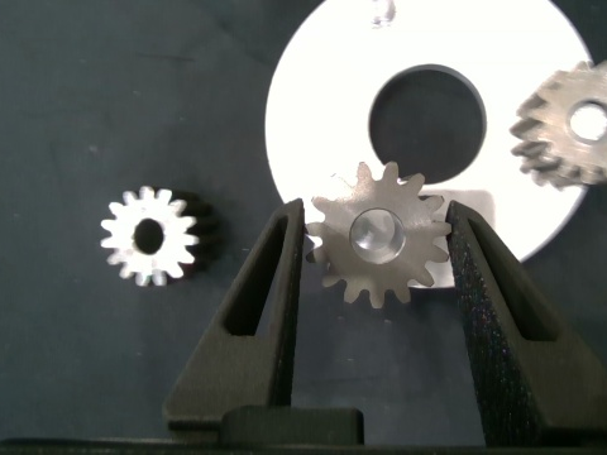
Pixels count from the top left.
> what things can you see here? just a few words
three gears, a white disc, black gripper fingers
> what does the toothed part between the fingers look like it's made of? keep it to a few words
grey metal, by the look
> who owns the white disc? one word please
unknown
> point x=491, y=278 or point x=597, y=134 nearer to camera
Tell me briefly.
Pretty sure it's point x=491, y=278.
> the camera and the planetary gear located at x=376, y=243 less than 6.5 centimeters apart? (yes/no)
No
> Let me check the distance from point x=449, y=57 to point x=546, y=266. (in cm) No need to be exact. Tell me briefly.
Looks like 10 centimeters.
